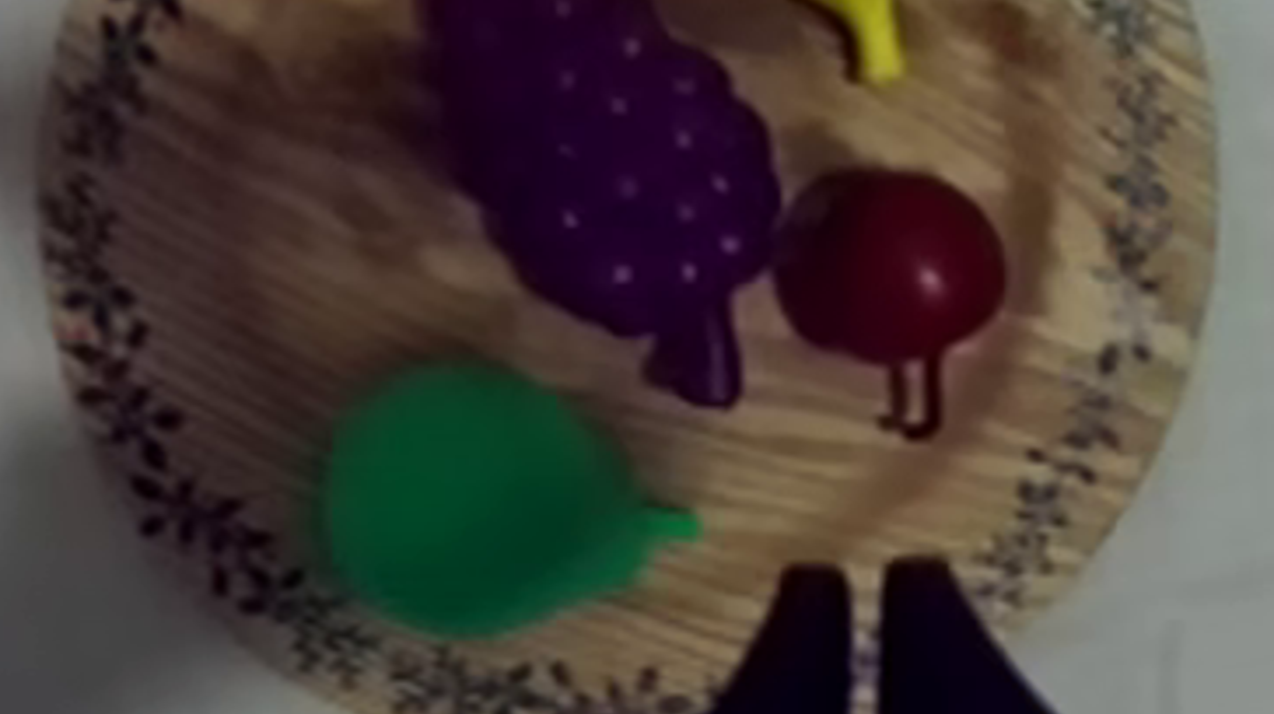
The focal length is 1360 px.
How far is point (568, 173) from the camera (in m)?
0.307
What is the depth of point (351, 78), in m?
0.342
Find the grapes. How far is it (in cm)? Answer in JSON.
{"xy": [596, 141], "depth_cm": 30.7}
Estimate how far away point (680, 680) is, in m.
0.358
